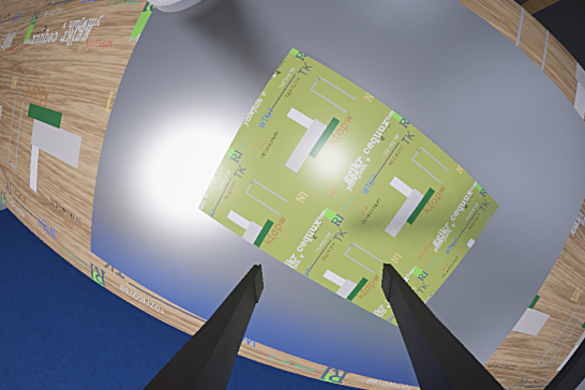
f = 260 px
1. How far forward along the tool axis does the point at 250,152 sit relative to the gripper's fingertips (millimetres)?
89
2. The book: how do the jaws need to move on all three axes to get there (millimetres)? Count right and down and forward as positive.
(19, -32, 88)
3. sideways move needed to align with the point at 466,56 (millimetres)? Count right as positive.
139
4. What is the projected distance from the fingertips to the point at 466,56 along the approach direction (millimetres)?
100
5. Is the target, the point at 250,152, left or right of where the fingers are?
left
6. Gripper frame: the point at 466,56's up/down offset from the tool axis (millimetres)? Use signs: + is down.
-167
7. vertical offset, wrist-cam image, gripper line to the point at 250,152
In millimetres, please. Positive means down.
-63
